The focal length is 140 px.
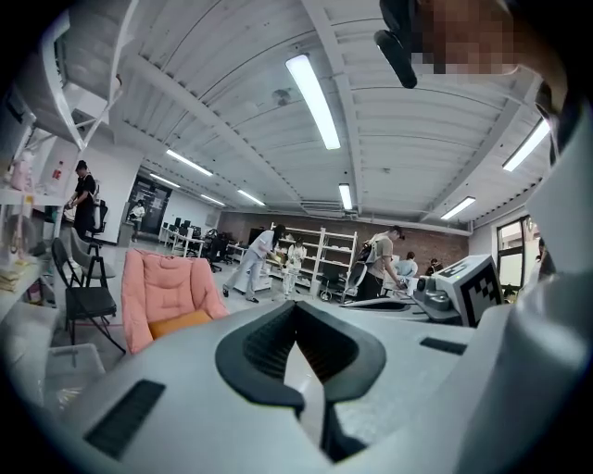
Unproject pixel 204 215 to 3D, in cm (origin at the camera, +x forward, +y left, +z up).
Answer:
(528.9, 378.9, 83.1)

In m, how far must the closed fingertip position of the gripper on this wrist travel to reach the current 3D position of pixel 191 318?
0.912

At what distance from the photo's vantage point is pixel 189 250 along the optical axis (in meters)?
4.553

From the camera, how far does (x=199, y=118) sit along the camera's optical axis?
1.491m

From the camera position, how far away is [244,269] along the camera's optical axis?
2520 mm

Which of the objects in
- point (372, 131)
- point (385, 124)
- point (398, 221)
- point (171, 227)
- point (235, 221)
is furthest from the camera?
point (235, 221)

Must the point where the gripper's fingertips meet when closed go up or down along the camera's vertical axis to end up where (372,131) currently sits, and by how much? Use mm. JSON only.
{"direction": "up", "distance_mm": 1496}

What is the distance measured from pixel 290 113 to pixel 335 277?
3.741 meters

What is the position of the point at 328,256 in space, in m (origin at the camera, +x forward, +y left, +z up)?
(4.487, -1.114, -0.722)

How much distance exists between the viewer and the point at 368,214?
13.941 feet

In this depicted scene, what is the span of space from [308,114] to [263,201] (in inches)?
155.09

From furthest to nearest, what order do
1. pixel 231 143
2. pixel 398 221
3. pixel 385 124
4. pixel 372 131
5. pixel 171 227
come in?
pixel 171 227 → pixel 398 221 → pixel 231 143 → pixel 372 131 → pixel 385 124

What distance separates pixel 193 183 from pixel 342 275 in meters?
6.302

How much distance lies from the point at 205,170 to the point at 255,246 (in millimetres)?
2318

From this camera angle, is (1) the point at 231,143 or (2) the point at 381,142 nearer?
(2) the point at 381,142

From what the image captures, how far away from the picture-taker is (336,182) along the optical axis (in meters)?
3.252

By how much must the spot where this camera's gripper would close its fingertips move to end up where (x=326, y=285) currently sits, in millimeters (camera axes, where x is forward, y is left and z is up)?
(3512, -862, -1323)

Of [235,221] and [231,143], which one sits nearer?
[231,143]

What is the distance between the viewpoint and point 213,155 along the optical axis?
2.917 meters

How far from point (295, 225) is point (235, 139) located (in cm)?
355.4

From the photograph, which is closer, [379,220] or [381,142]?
[381,142]

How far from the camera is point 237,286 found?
2.720 m

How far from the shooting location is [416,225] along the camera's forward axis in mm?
3490

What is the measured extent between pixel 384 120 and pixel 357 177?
3.927 feet

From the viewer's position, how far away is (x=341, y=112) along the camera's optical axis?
1.403 metres

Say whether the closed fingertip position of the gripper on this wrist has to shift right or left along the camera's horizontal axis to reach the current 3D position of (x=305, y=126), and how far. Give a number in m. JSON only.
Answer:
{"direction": "right", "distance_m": 0.154}

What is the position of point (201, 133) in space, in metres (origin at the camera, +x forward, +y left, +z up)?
(2.111, 1.836, 2.007)
